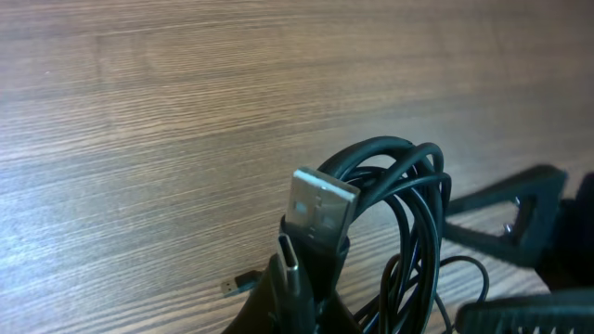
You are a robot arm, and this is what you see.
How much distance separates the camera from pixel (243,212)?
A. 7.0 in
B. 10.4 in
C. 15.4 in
B.

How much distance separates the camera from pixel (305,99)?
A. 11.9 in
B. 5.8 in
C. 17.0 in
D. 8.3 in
A.

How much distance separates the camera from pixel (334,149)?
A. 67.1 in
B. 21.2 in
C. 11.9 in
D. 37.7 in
C.

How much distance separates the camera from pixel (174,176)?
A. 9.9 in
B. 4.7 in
A.

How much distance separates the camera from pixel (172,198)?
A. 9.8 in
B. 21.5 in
A.

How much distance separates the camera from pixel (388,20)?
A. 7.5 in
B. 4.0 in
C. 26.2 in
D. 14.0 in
D.

